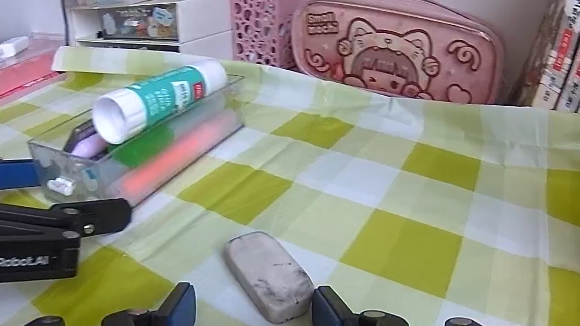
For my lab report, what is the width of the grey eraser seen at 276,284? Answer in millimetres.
~26 mm.
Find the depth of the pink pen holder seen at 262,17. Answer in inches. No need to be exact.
~17 in.
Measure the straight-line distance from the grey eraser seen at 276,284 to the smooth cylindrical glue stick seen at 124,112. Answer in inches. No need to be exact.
~5 in.
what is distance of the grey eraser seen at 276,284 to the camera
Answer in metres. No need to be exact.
~0.17 m.
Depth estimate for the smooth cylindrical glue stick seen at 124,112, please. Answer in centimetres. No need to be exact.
~21 cm.
